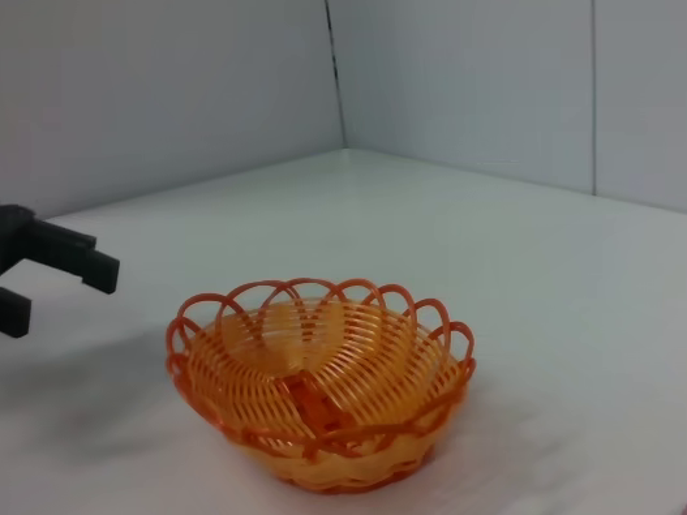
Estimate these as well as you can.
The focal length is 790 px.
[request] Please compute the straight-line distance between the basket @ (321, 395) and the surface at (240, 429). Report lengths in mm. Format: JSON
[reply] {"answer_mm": 91}
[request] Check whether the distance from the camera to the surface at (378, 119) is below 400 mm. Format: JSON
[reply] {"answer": false}
